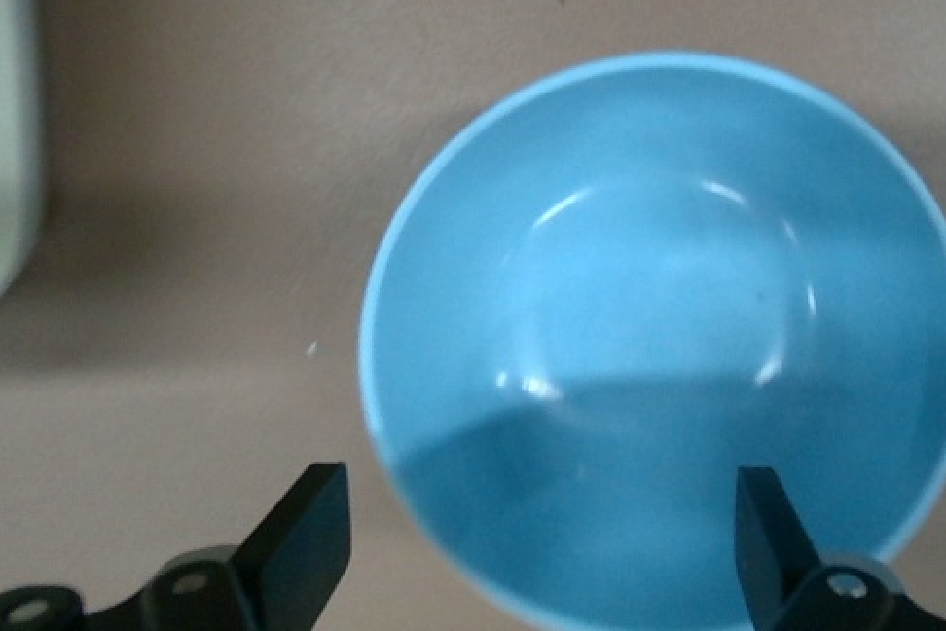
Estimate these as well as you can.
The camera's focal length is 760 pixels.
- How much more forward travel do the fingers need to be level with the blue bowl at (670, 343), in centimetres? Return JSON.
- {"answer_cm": 5}
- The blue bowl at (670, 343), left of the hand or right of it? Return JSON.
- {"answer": "right"}
